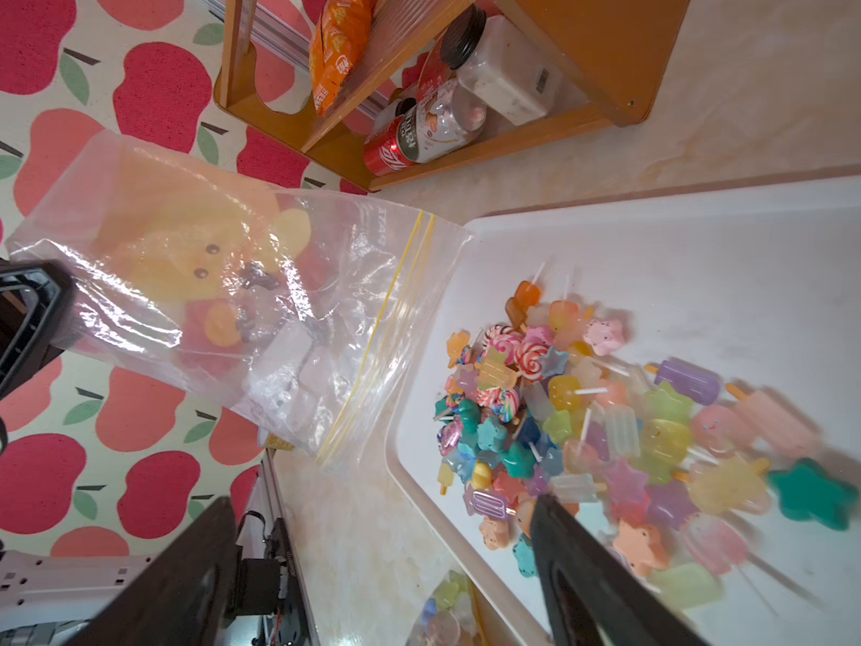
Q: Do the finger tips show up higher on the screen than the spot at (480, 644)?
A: yes
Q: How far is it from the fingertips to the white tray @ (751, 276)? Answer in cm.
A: 22
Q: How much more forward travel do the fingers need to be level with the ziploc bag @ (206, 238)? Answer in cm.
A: 11
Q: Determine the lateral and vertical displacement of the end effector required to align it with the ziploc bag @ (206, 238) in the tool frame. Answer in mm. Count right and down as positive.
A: -88, -38
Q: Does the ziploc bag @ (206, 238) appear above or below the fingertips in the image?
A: above
